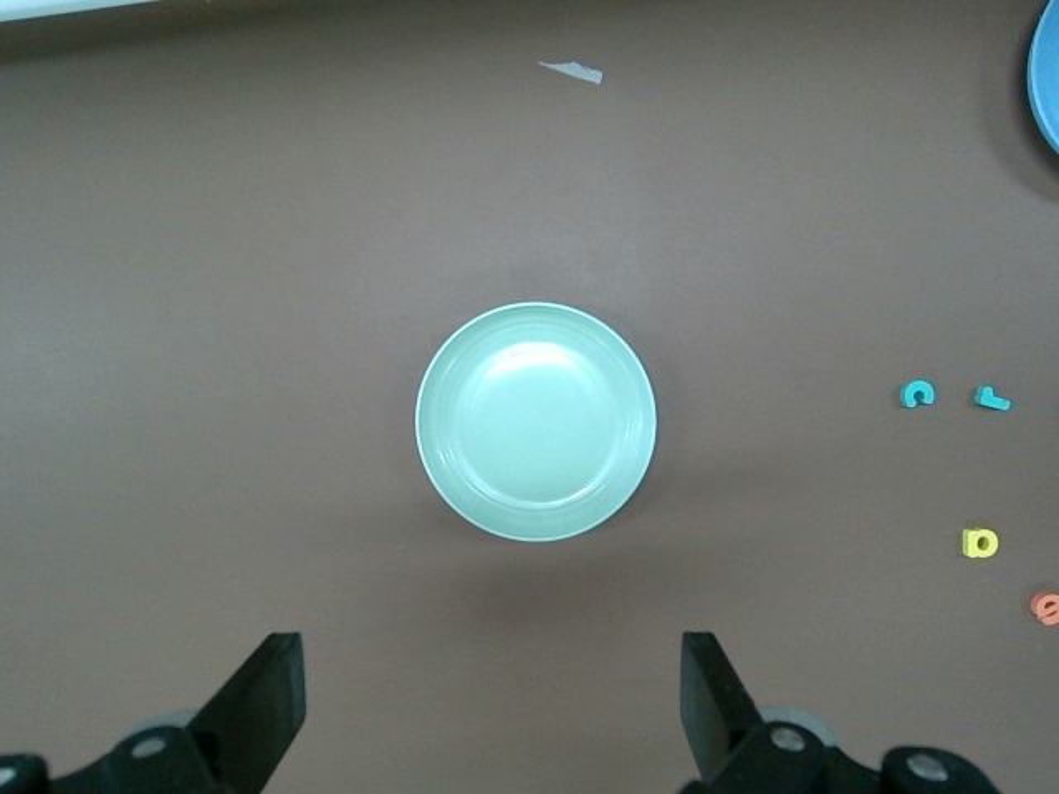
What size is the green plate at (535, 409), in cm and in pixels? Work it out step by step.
True size ≈ 19.8 cm
Edge pixels: (416, 421), (656, 421)
Apparent size = 656 - 416 = 240 px
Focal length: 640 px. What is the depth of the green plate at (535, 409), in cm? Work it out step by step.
Depth = focal length · true size / apparent size = 640 · 19.8 / 240 = 52.8 cm
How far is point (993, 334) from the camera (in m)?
0.534
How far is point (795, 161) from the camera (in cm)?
53.2
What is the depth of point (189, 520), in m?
0.570
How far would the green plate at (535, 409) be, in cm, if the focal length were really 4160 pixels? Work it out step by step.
Depth = focal length · true size / apparent size = 4160 · 19.8 / 240 = 343.2 cm
